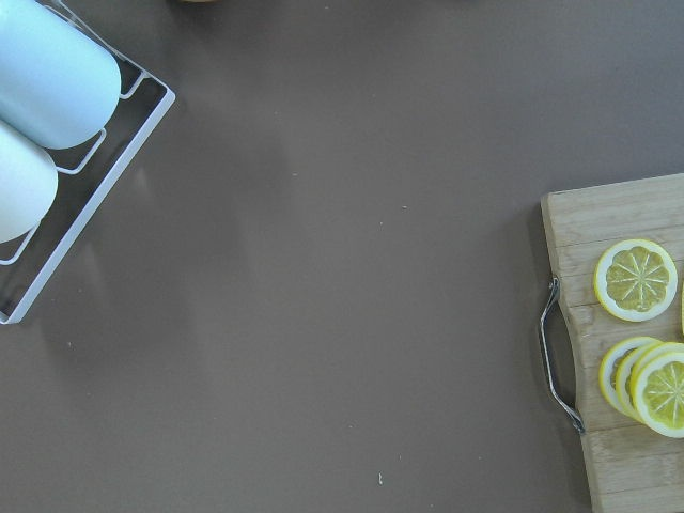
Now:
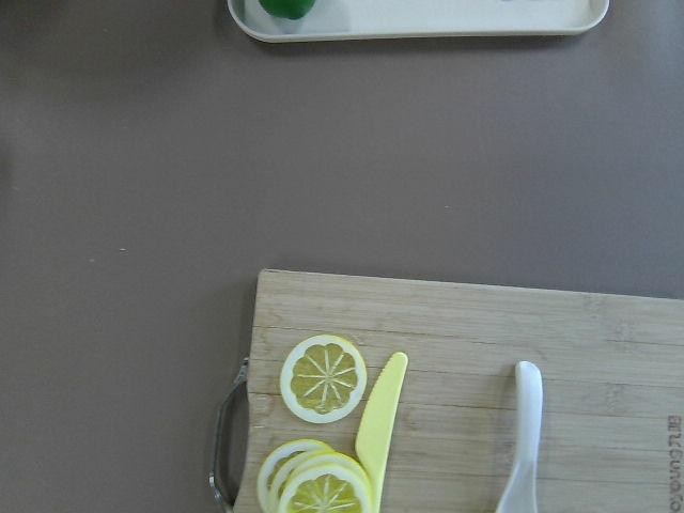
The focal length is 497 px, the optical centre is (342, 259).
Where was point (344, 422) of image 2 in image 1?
[665, 315]
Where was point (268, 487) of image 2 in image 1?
[613, 385]
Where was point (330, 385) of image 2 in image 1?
[645, 284]
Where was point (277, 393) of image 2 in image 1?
[595, 302]
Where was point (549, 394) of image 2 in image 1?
out of view
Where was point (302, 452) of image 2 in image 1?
[636, 349]
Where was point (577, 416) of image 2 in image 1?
out of view
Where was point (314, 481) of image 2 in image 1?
[661, 370]
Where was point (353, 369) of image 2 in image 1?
[661, 265]
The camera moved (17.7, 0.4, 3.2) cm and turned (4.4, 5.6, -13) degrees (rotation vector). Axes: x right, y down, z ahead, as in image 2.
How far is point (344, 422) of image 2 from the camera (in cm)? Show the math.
Match in image 1: (665, 315)
Lens distortion: small
Corrected for the turn = (665, 315) rotated by (-4.4, -5.6, 13) degrees = (581, 413)
Parallax in x = 581 - 344 = 237 px
Pixels from centre = 581 - 342 = 239 px
Depth = (focal length * move right - pixels from centre * move ahead) / parallax = (497 * 17.7 - 239 * 3.2) / 237 = (8796.9 - 764.8) / 237 = 8032.1 / 237 = 33.9 cm
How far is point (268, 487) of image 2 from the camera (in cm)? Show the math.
Match in image 1: (613, 385)
Lens distortion: small
Corrected for the turn = (613, 385) rotated by (-4.4, -5.6, 13) degrees = (521, 472)
Parallax in x = 521 - 268 = 253 px
Pixels from centre = 521 - 342 = 179 px
Depth = (focal length * move right - pixels from centre * move ahead) / parallax = (497 * 17.7 - 179 * 3.2) / 253 = (8796.9 - 572.8) / 253 = 8224.1 / 253 = 32.5 cm
